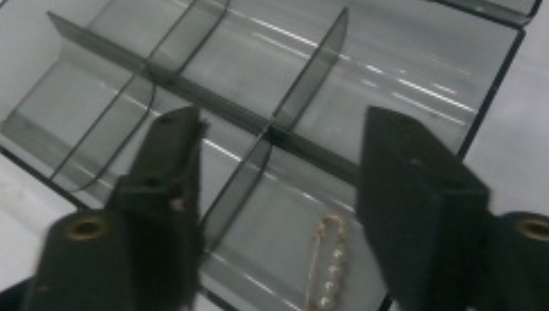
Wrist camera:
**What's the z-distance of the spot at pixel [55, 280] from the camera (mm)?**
61 millimeters

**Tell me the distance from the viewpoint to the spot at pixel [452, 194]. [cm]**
7.2 centimeters

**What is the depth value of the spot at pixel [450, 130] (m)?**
0.197 meters

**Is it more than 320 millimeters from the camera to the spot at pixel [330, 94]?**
no

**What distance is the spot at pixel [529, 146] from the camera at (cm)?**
19.9 centimeters

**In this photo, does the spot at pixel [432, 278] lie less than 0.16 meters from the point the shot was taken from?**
yes

